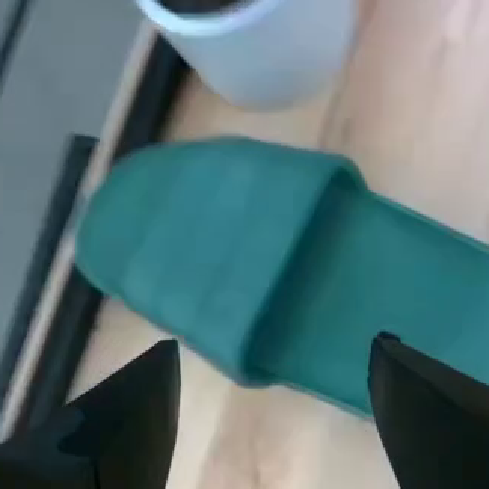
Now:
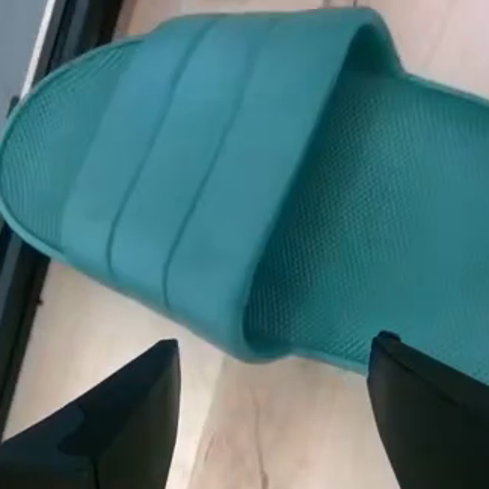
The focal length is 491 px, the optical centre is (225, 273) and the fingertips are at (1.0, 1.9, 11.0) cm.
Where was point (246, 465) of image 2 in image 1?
[242, 466]
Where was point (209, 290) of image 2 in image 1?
[222, 338]
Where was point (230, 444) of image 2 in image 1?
[231, 449]
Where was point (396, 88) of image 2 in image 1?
[365, 202]
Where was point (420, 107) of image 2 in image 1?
[380, 217]
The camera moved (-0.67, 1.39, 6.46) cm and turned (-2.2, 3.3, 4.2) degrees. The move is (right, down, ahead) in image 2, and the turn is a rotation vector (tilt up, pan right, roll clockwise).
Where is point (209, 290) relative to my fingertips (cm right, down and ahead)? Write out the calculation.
In image 1: (222, 338)
Lens distortion: small
Corrected for the turn = (222, 338) rotated by (2.2, -3.3, -4.2) degrees = (198, 320)
Shift in y = 320 - 290 = 30 px
Pixels from centre = 320 - 273 = 47 px
Depth = (focal length · move down - pixels from centre · move ahead) / shift = (491 · 1.39 - 47 · 6.46) / 30 = (682.49 - 303.62) / 30 = 378.87 / 30 = 12.6 cm
Right of the camera = (x - centre x) · depth / focal length = (209 - 225) · 12.6 / 491 = -0.4 cm
Down from the camera = (y - centre y) · depth / focal length = (290 - 273) · 12.6 / 491 = 0.4 cm
Offset = (right, down, depth) - fingertips = (-0.4, 0.4, 12.6) - (1.0, 1.9, 11.0) = (-1.4, -1.5, 1.6) cm
Would the fingertips close on that exact spot? no
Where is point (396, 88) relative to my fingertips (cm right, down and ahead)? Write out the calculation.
In image 1: (365, 202)
Lens distortion: small
Corrected for the turn = (365, 202) rotated by (2.2, -3.3, -4.2) degrees = (330, 175)
Shift in y = 175 - 88 = 87 px
Pixels from centre = 175 - 273 = -98 px
Depth = (focal length · move down - pixels from centre · move ahead) / shift = (491 · 1.39 - (-98) · 6.46) / 87 = (682.49 - (-633.08)) / 87 = 1315.57 / 87 = 15.1 cm
Right of the camera = (x - centre x) · depth / focal length = (396 - 225) · 15.1 / 491 = 5.3 cm
Down from the camera = (y - centre y) · depth / focal length = (88 - 273) · 15.1 / 491 = -5.7 cm
Offset = (right, down, depth) - fingertips = (5.3, -5.7, 15.1) - (1.0, 1.9, 11.0) = (4.3, -7.6, 4.1) cm
Would the fingertips close on that exact spot? no
